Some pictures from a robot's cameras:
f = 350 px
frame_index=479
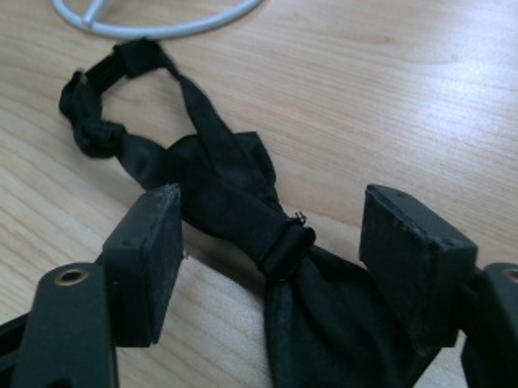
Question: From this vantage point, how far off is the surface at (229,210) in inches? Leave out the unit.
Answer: 3.6

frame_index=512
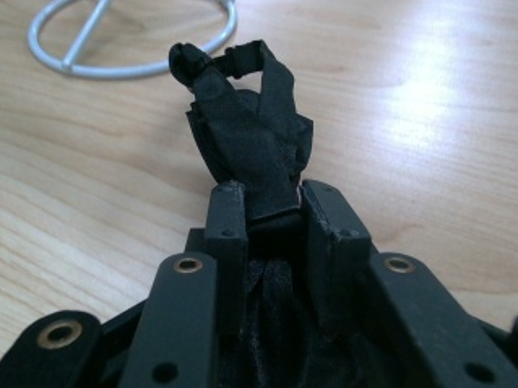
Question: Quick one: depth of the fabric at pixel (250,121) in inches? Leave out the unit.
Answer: 4.7

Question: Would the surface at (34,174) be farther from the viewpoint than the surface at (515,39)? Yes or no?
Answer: No

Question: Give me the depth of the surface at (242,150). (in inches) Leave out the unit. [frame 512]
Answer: 4.4

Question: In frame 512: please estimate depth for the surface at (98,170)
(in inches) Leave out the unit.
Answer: 6.0

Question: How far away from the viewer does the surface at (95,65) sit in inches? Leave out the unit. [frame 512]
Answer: 8.0

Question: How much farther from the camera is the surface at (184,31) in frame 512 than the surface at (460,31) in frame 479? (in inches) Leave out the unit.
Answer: 1.7

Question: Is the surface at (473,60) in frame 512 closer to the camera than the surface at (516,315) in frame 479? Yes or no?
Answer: No

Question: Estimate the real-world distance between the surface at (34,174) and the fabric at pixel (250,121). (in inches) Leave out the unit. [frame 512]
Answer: 4.0

